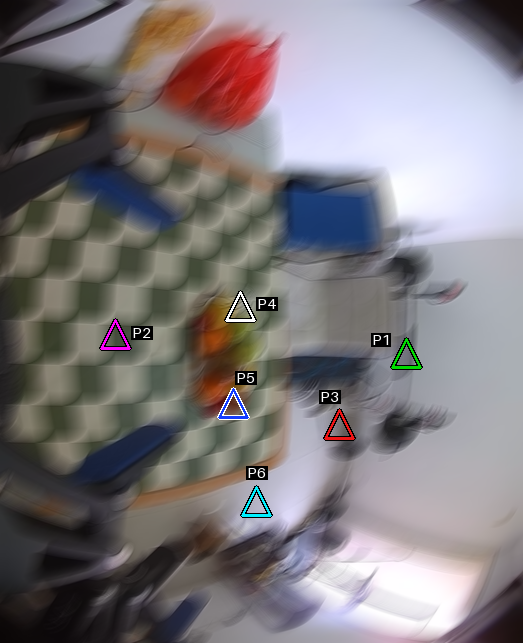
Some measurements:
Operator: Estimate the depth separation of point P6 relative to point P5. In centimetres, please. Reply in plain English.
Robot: It's 108.2 cm farther away.
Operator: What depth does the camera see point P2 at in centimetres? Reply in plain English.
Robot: The camera is 43.0 cm from point P2.
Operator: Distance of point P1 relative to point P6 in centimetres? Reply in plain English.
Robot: It's about 165.0 cm.
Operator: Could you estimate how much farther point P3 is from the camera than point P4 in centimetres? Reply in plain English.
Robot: The gap is 166.4 cm.
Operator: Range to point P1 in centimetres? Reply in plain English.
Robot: Its depth is about 158.6 cm.
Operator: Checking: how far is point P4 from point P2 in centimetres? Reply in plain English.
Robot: Looks like 29.3 cm.
